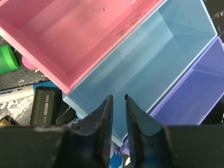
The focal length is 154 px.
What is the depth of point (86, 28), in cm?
18.5
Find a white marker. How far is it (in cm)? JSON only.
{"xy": [13, 95], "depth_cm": 16.4}
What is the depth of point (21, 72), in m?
0.171
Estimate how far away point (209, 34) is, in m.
0.181
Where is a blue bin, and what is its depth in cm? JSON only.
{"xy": [157, 50], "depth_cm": 22.8}
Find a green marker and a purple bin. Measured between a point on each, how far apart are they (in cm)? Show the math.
Green marker: at (3, 59), depth ≈ 14.9 cm
Purple bin: at (200, 85), depth ≈ 23.4 cm
Gap in the image plane ≈ 24.0 cm
Depth gap = 23.4 - 14.9 = 8.5 cm
Straight-line distance = √(gap in the image plane² + depth gap²) = √(24.0² + 8.5²) = 25.5 cm
